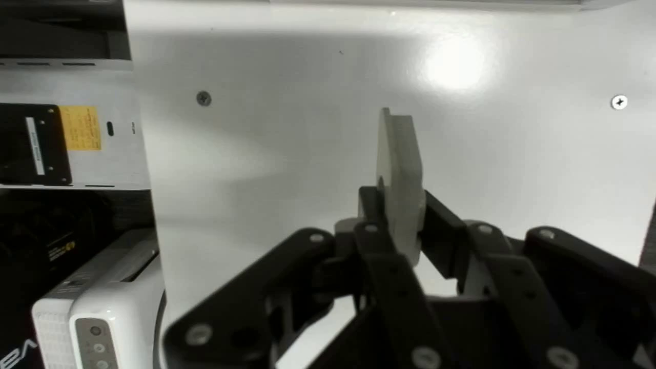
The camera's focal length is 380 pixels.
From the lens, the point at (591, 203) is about 22 cm away.
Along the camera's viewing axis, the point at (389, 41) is 20 cm out.
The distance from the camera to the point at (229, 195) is 23 cm.
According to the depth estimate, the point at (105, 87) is 64 cm from the camera.
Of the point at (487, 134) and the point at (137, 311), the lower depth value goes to the point at (487, 134).
